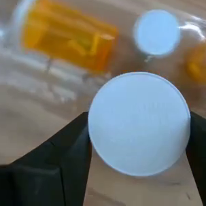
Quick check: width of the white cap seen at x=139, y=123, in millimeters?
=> 43
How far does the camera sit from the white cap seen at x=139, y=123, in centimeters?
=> 9.3
